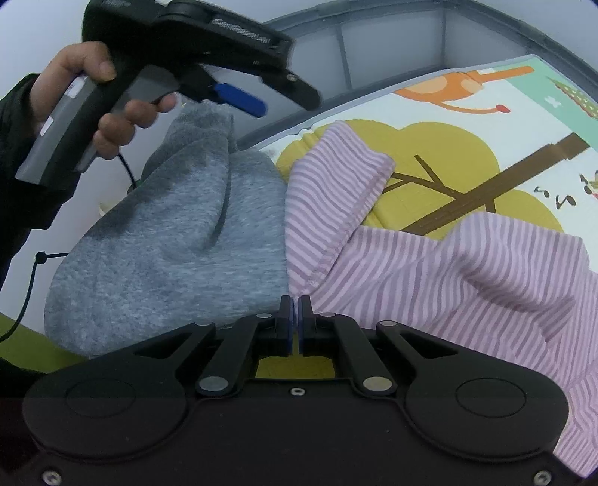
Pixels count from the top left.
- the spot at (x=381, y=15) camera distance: 42.8 inches.
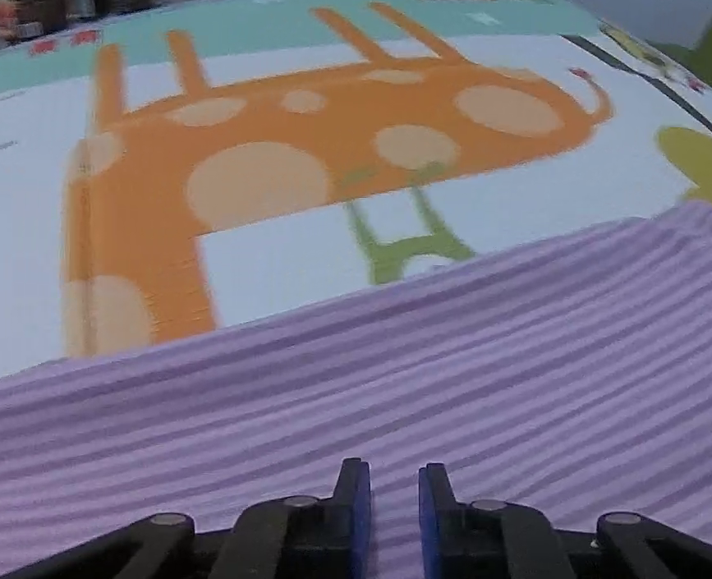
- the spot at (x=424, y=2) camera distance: 25.0 inches.
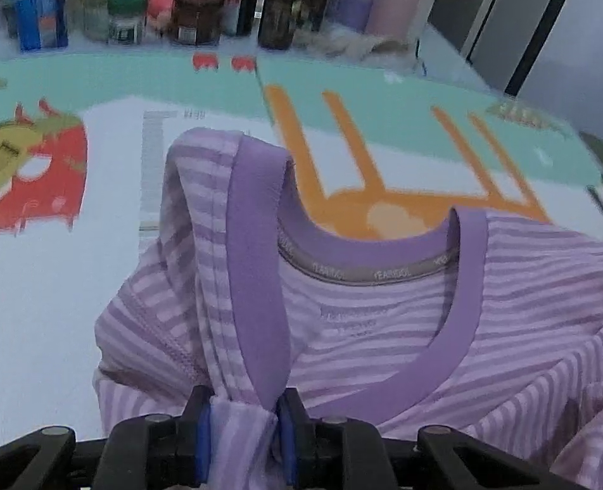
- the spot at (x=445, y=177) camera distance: 19.5 inches.
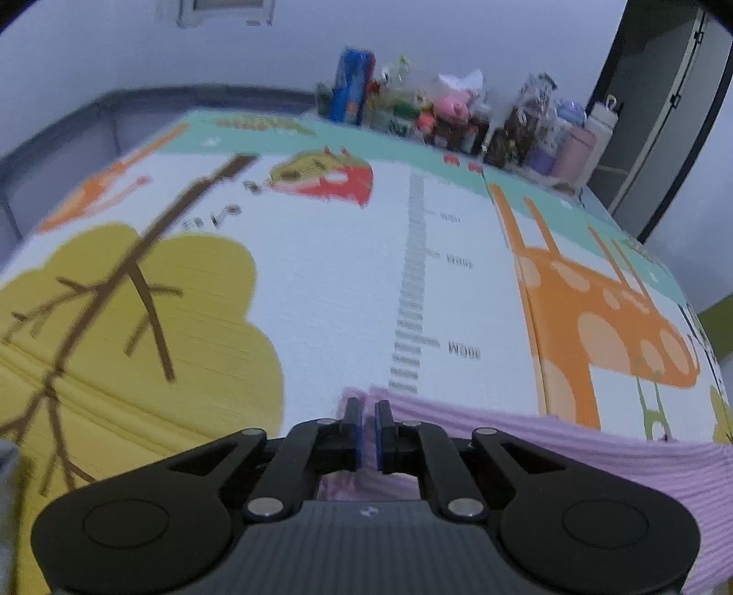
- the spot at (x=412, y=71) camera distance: 23.8 inches.
